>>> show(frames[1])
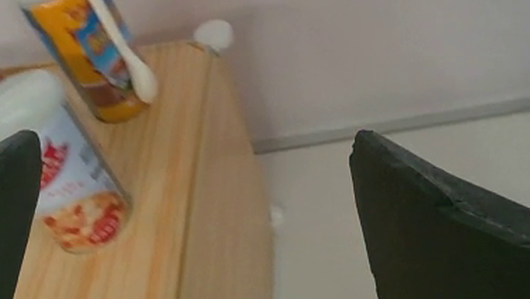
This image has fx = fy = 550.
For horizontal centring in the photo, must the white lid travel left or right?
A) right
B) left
A
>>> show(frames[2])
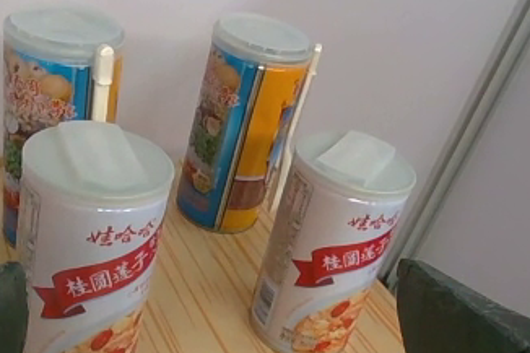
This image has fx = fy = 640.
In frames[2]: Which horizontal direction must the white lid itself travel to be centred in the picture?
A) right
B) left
A
